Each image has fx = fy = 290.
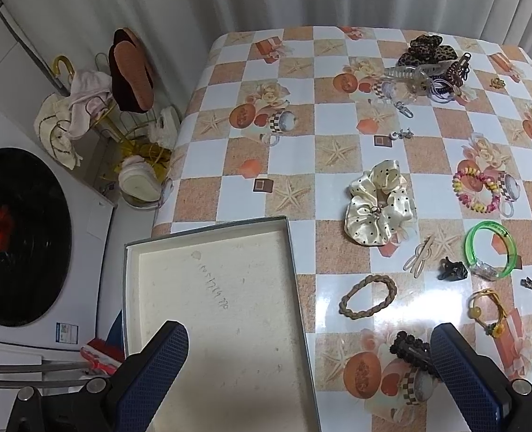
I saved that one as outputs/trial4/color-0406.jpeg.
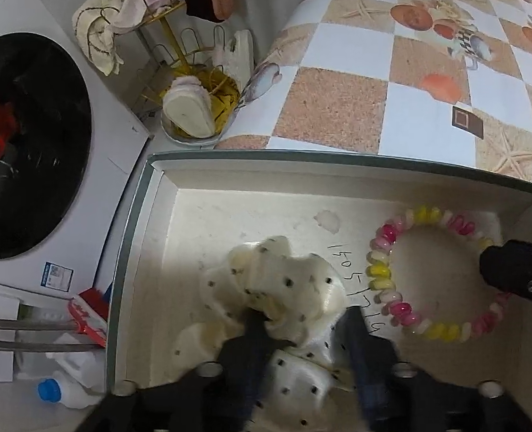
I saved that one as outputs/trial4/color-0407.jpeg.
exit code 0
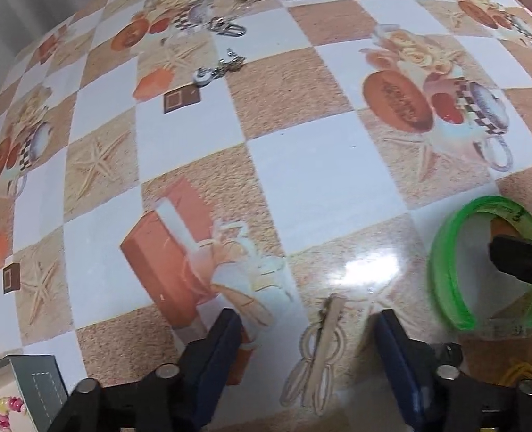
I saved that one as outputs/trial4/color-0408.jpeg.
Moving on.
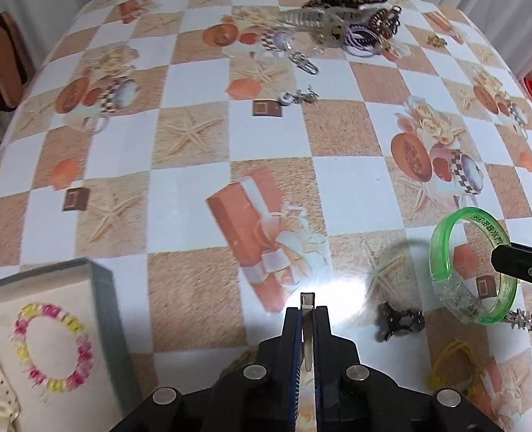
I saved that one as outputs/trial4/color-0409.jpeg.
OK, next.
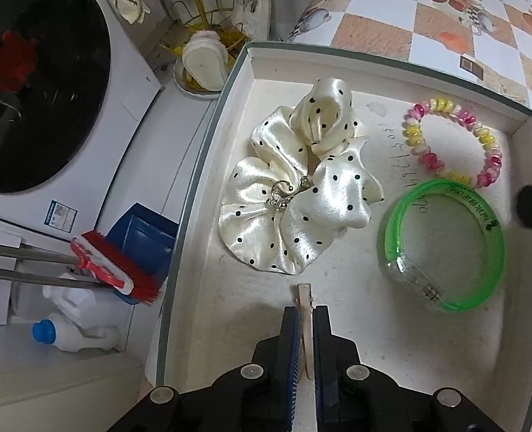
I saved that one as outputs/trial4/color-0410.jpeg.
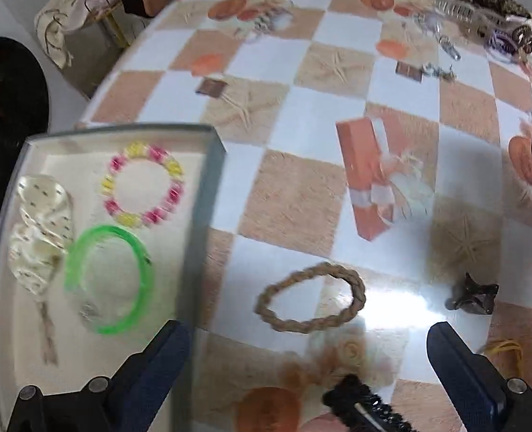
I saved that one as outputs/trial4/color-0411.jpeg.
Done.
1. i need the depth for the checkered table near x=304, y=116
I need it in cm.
21.6 cm
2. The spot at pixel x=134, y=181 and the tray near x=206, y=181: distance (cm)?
7.3 cm
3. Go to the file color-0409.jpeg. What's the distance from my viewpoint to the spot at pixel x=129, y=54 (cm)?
27.1 cm
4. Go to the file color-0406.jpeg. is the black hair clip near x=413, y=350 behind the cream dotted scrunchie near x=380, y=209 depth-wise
no
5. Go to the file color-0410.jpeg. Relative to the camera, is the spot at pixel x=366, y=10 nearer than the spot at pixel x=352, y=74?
no
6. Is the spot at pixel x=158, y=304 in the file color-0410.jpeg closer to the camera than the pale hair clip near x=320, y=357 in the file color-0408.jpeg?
no
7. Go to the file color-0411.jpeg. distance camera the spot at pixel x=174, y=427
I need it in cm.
14.3 cm
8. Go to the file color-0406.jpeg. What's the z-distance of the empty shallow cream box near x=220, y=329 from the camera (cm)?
31.0 cm
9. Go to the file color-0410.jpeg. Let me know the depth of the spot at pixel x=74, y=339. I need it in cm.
58.0 cm
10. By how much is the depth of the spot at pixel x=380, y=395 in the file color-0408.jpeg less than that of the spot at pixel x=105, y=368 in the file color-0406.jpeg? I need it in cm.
56.9 cm
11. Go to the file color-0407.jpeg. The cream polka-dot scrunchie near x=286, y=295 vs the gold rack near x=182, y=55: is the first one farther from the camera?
no
